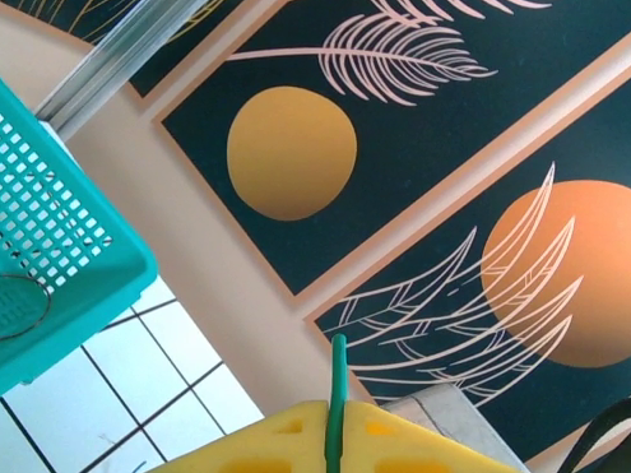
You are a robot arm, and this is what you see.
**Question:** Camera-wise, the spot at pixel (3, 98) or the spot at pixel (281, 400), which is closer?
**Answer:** spot at pixel (3, 98)

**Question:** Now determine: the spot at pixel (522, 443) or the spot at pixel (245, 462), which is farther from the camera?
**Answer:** spot at pixel (522, 443)

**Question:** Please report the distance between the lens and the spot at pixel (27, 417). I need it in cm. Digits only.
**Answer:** 37.5

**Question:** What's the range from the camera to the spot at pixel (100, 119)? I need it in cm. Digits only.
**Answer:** 72.8

